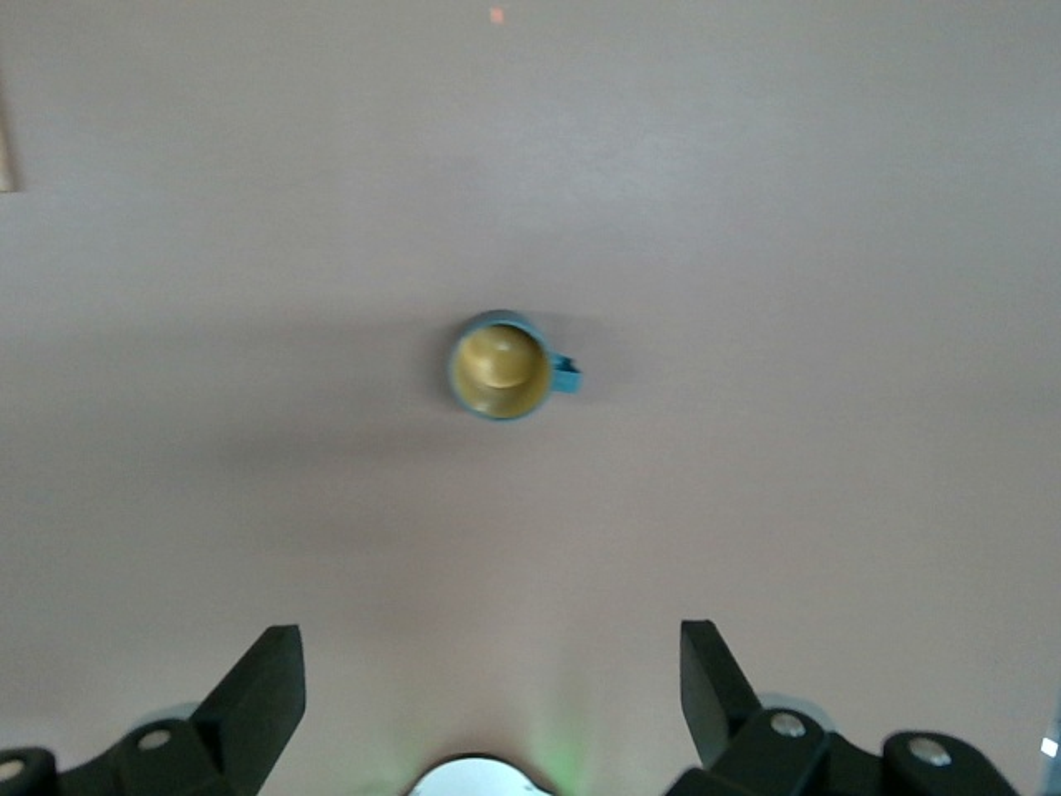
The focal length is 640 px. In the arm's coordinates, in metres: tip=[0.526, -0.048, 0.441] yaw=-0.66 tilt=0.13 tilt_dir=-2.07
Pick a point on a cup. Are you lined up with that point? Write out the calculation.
Cup: pixel (506, 368)
Spot straight below the gripper: (507, 349)
Offset right in the picture ≈ -0.002 m
Offset up in the picture ≈ -0.018 m
Picture right, in the arm's axes = (cos(yaw), sin(yaw)) = (cos(-0.66), sin(-0.66)) = (0.790, -0.613)
Picture up, in the arm's axes = (-sin(yaw), cos(yaw)) = (0.613, 0.790)
Move = offset right × picture right + offset up × picture up = -0.002 × (0.790, -0.613) + (-0.018) × (0.613, 0.790) = (-0.013, -0.013) m
Target = tip + move = (0.526, -0.048) + (-0.013, -0.013) = (0.513, -0.061) m
Distance to move = √((-0.013)² + (-0.013)²) = 0.018 m
Lined up (within 0.02 m)? 0.018 < 0.02, so yes
